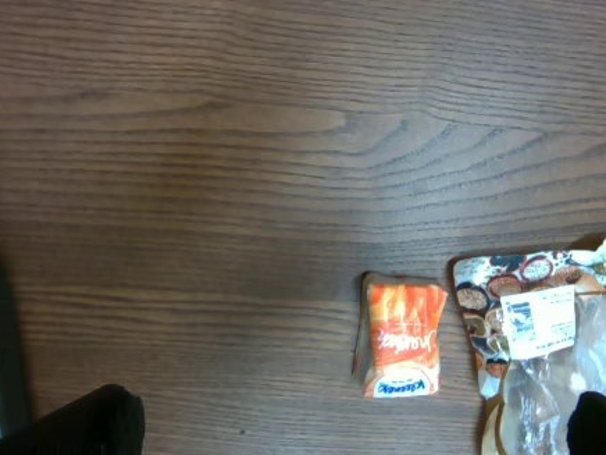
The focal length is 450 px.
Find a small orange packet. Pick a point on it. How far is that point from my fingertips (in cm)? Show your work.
Where the fingertips would meet: pixel (347, 412), depth ~ 9.5 cm
Small orange packet: pixel (400, 301), depth ~ 27.7 cm
Ahead = object depth - fingertip depth = 27.7 - 9.5 = 18.2 cm
Right of the fingertips ~ 3.1 cm
Down from the fingertips ~ -0.4 cm
Distance = sqrt(ahead**2 + right**2 + down**2) = sqrt(18.2**2 + 3.1**2 + (-0.4)**2) = 18.5 cm
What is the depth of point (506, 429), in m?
0.31
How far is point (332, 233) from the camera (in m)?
0.30
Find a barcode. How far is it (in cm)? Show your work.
Pixel: (521, 312)
Edges: (518, 304), (525, 339)
Size in pixels = sqrt((525 - 518)**2 + (339 - 304)**2) = 36 px
Actual size ~ 2.3 cm
Distance = focal length * actual size / size in pixels = 450 * 2.3 / 36 = 28.8 cm
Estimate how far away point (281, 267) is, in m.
0.30
